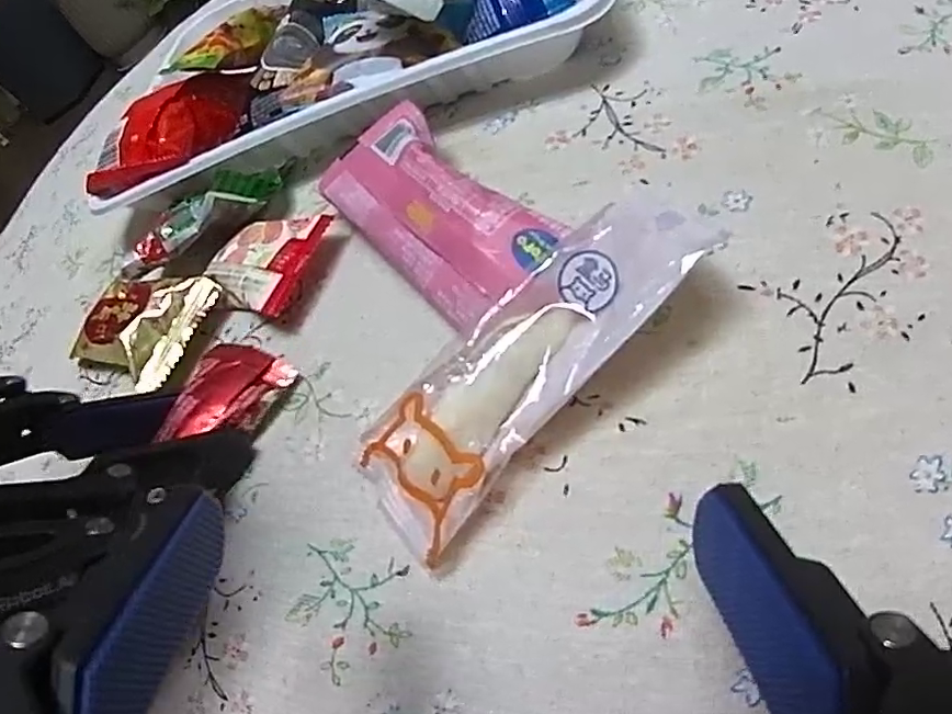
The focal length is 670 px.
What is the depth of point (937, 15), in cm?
19.0
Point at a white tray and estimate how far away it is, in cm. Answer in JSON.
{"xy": [522, 53], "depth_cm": 24.0}
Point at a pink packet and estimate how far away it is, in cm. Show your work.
Location: (462, 240)
Endpoints: (389, 262), (471, 179)
Apparent size = sqrt((471 - 389)**2 + (262 - 179)**2) = 117 px
True size ~ 3.6 cm
Distance from the camera = focal length * true size / apparent size = 670 * 3.6 / 117 = 20.6 cm
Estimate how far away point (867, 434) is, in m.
0.13
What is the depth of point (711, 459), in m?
0.15
